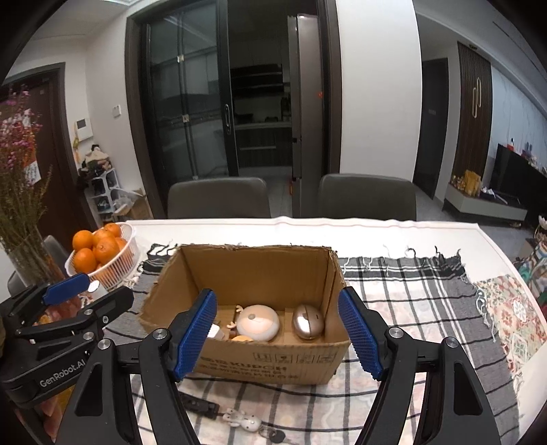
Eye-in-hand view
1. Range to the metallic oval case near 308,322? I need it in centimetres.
30.7 cm.
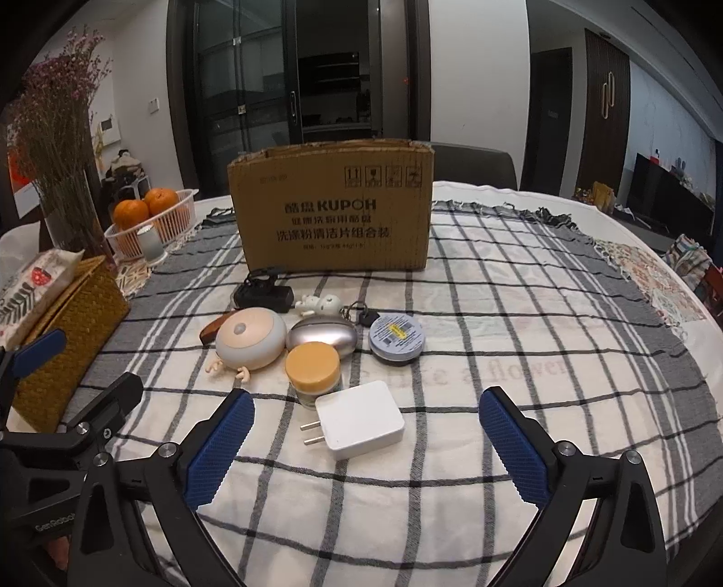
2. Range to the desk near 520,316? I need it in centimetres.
27.5 cm.
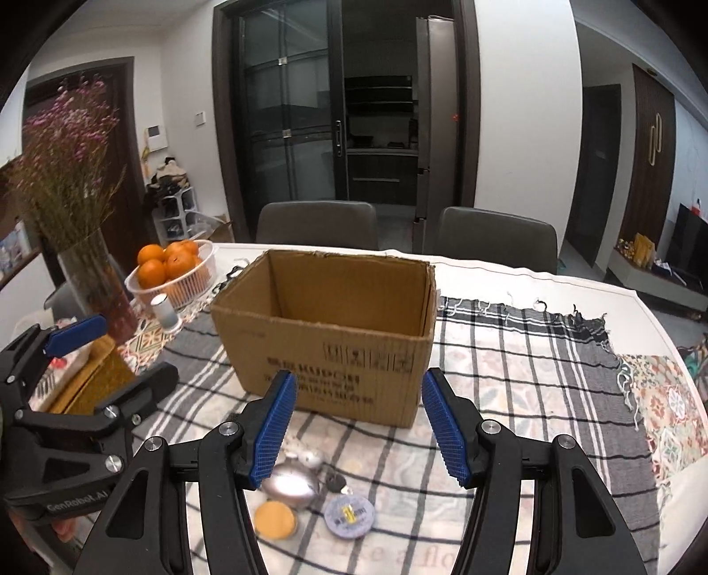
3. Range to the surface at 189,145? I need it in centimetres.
139.8 cm.
